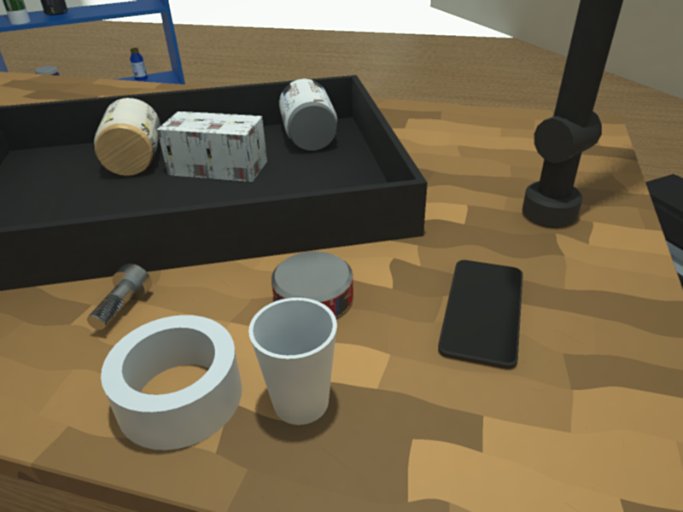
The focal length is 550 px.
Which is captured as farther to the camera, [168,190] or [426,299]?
[168,190]

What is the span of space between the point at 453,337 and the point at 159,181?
50.8cm

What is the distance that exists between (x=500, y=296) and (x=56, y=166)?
0.698 metres

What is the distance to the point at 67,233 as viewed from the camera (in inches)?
23.23

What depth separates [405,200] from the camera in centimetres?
64.5

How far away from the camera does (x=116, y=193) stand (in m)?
0.785

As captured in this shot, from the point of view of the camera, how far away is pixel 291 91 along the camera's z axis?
883 mm

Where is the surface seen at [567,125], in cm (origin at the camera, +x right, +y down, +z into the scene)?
(25.2, -14.5, 61.3)

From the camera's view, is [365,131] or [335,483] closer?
[335,483]

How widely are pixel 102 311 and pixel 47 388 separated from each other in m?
0.085

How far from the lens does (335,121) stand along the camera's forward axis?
849mm

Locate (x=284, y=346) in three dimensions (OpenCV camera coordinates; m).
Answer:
(-0.049, 0.077, 0.471)

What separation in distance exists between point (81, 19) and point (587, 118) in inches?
71.34

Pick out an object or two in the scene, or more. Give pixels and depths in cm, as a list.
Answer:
- box (213, 146): 77.8 cm
- can (315, 280): 56.0 cm
- bolt (124, 291): 56.8 cm
- jar (127, 136): 78.3 cm

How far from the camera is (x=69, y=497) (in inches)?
53.26

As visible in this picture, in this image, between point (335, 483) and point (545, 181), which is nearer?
point (335, 483)

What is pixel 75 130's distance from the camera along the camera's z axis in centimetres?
91.3

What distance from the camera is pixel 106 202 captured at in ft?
2.506
